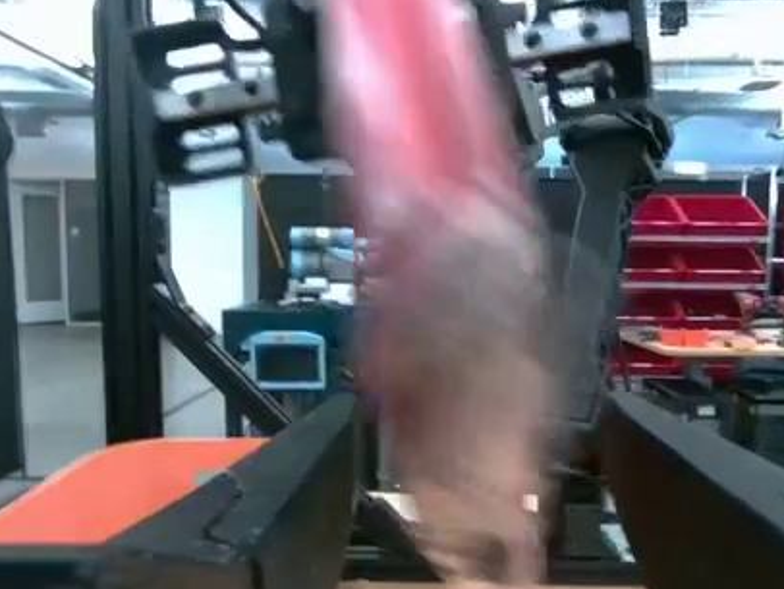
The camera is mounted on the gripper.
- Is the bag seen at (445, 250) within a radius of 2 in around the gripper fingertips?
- yes
